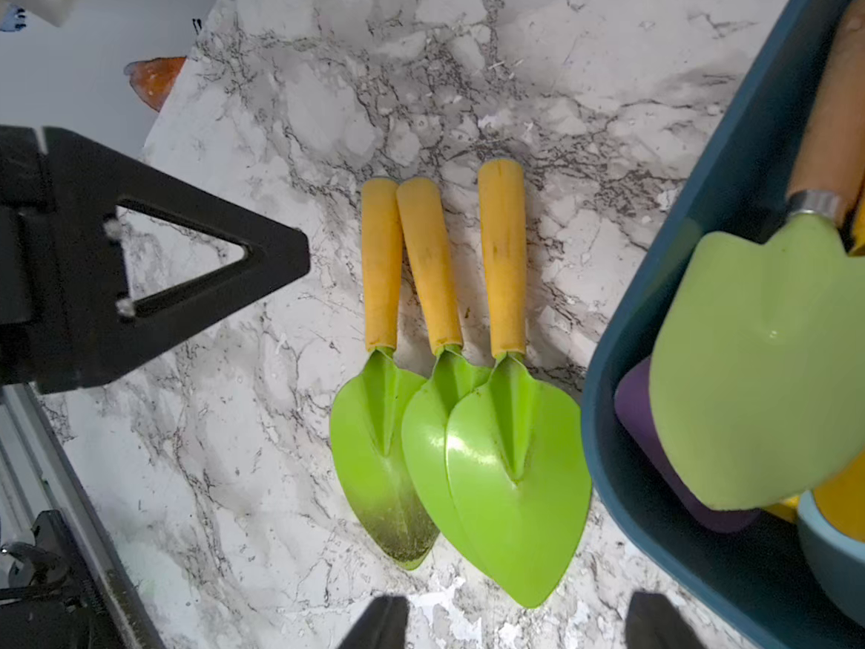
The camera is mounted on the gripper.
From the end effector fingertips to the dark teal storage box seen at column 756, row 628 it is 9 cm.
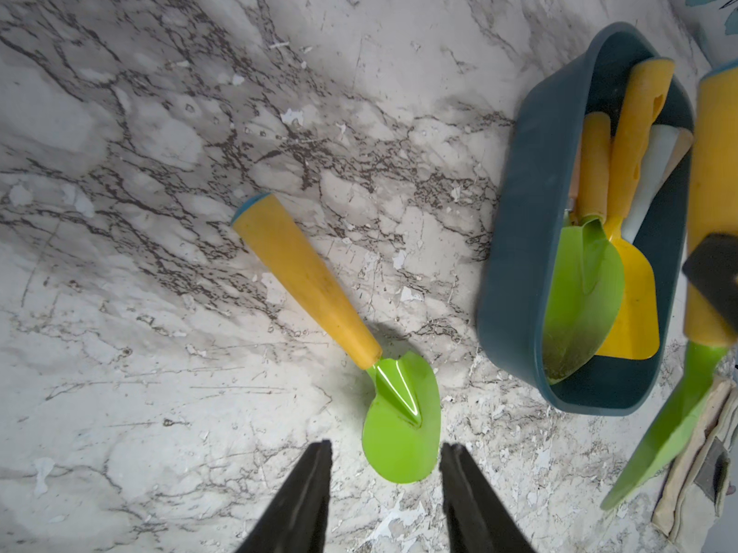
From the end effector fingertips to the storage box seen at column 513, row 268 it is 16 cm.
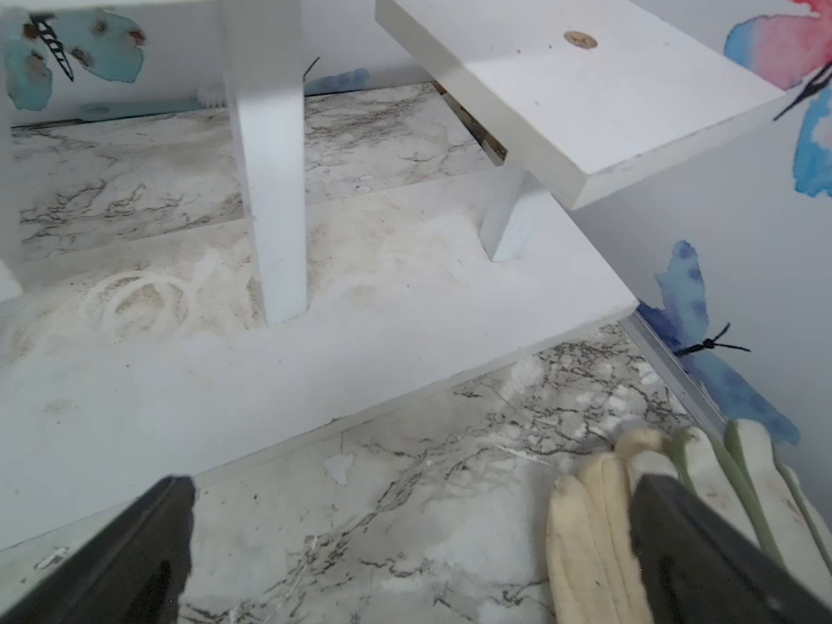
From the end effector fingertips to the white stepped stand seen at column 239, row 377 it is 18 cm.
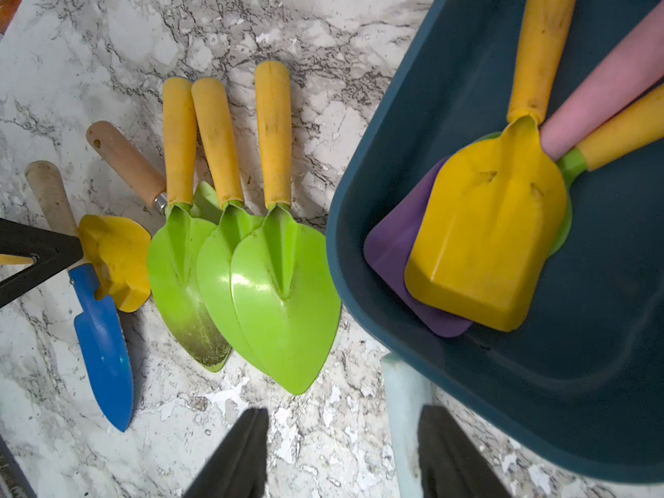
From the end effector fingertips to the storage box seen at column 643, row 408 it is 14 cm.
